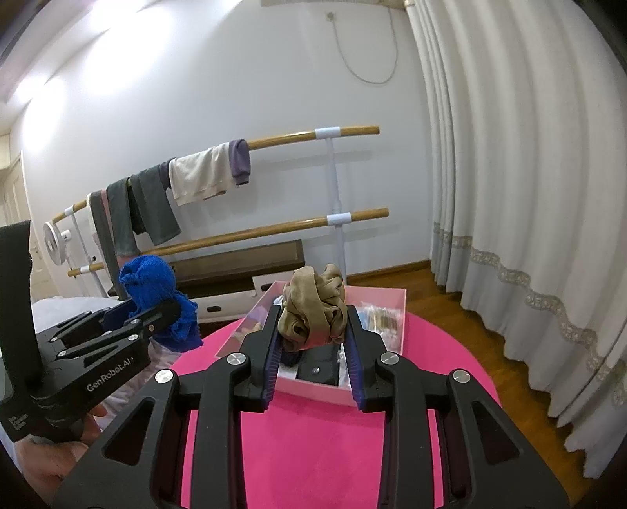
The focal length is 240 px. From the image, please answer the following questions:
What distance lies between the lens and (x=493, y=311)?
1.011 meters

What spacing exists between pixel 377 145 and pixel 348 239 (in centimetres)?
69.2

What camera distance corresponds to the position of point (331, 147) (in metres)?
1.200

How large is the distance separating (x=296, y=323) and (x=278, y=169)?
4.825ft

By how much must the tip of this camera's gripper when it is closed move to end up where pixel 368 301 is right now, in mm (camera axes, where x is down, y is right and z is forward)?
(64, 118, 348)

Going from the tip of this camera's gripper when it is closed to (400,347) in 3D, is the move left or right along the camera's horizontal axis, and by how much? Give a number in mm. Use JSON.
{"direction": "right", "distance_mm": 143}

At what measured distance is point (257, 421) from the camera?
0.277 metres

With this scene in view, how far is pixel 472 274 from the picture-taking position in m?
1.167

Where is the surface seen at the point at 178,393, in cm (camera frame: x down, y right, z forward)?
(4.7, -4.4, 6.1)

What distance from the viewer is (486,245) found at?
1035 mm

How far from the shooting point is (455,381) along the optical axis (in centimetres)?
6.1

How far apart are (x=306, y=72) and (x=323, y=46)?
23.1cm

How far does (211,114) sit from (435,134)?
1.379m

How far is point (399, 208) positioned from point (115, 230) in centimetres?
193.1

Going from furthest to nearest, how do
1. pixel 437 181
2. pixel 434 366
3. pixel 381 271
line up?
1. pixel 381 271
2. pixel 437 181
3. pixel 434 366

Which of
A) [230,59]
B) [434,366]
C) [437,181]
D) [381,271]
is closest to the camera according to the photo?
[434,366]

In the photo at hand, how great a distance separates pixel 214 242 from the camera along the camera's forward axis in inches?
49.27

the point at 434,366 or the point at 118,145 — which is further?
the point at 118,145

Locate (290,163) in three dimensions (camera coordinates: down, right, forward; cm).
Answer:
(-55.5, -12.3, 144.3)

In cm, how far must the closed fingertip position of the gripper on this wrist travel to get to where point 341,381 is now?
25.4

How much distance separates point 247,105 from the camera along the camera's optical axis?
121.7 cm

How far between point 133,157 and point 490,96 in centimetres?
209.9

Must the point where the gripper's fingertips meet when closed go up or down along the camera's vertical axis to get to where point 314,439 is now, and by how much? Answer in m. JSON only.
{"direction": "down", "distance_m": 0.207}

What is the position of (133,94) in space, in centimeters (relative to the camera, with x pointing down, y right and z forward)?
(-104.2, -117.1, 100.9)

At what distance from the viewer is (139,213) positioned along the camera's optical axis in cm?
115.3

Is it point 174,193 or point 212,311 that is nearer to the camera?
point 174,193
